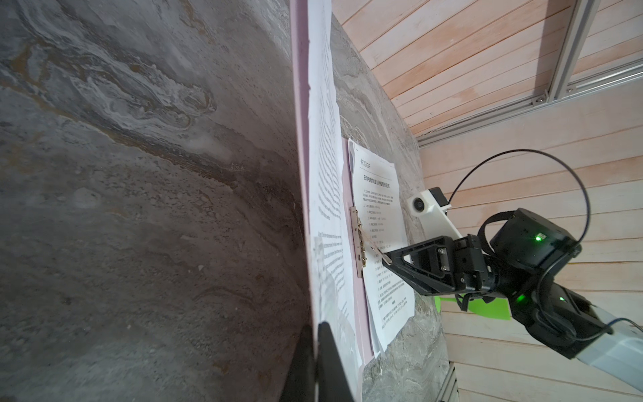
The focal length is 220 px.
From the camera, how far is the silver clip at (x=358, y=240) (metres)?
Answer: Approx. 0.332 m.
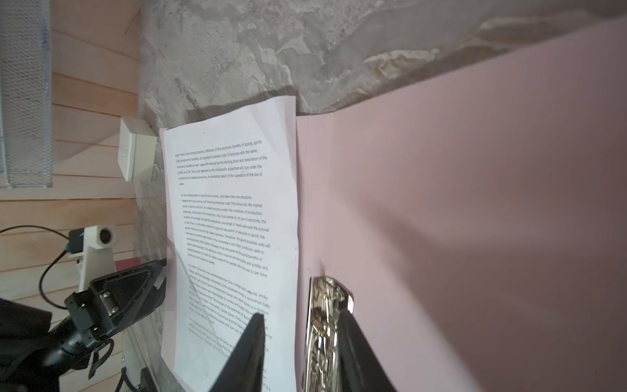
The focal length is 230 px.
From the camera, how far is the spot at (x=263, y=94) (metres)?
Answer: Approx. 0.201 m.
